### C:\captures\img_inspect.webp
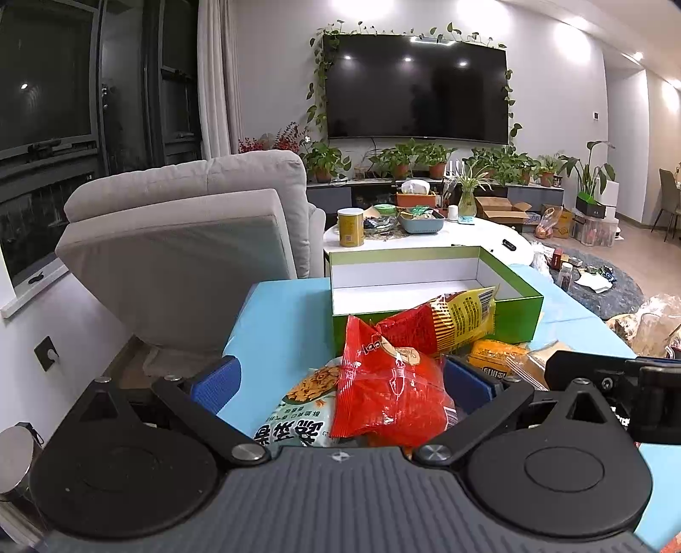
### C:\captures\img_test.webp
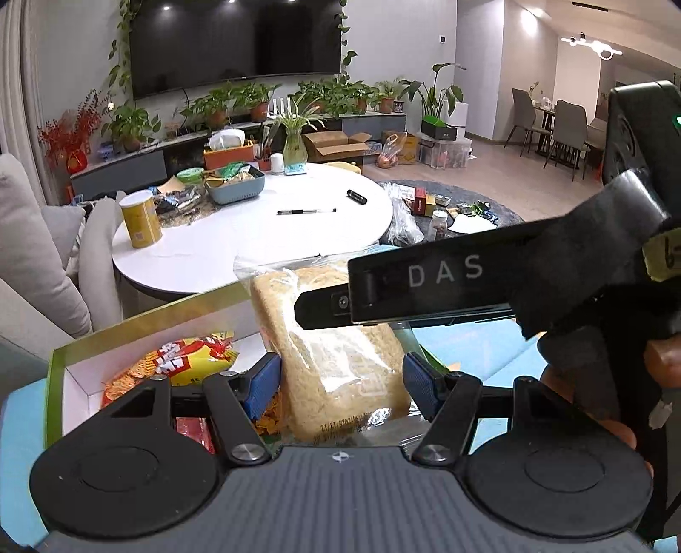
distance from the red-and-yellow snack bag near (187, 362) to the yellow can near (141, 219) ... 57 cm
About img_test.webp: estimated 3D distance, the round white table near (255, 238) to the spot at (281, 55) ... 204 cm
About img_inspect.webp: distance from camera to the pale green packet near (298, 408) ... 26 cm
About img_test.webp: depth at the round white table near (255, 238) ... 67 cm
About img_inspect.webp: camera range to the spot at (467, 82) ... 215 cm
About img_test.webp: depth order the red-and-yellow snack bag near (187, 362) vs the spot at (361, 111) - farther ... the spot at (361, 111)
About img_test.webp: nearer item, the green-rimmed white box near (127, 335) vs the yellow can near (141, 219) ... the green-rimmed white box
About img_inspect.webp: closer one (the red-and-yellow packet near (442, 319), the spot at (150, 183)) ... the red-and-yellow packet near (442, 319)
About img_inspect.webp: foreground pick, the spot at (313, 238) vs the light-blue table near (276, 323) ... the light-blue table near (276, 323)
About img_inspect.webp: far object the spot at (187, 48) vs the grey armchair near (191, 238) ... the spot at (187, 48)
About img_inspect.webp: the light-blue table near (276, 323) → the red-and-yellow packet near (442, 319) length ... 26 cm
